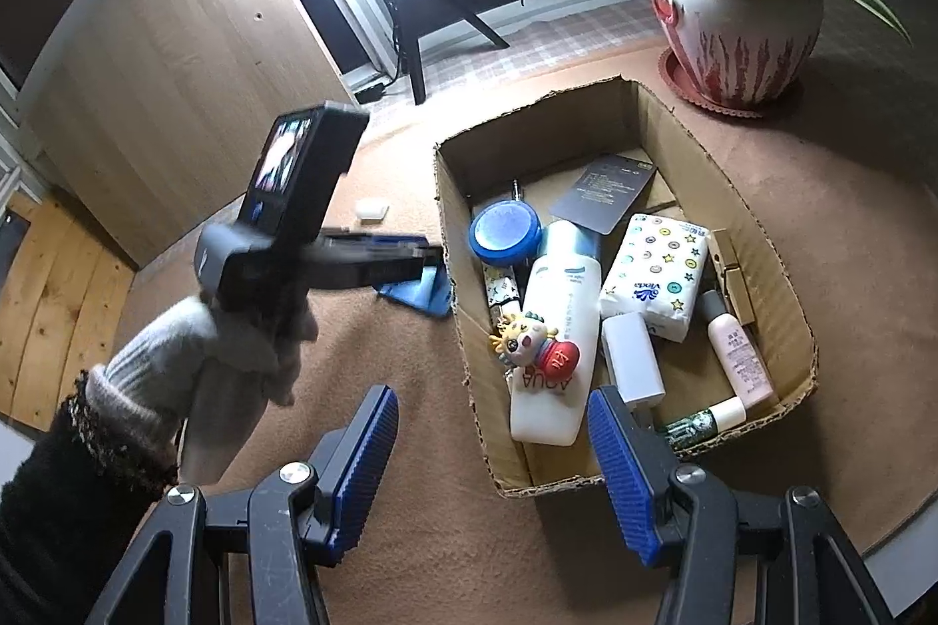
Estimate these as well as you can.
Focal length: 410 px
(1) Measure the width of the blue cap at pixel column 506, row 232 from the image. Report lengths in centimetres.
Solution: around 4.8 cm
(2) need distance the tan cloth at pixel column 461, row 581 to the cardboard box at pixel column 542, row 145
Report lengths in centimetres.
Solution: around 31.9 cm
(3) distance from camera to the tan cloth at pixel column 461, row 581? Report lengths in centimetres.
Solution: around 20.1 cm
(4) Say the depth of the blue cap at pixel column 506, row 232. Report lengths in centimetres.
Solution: around 26.8 cm
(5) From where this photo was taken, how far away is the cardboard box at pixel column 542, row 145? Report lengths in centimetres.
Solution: around 31.8 cm
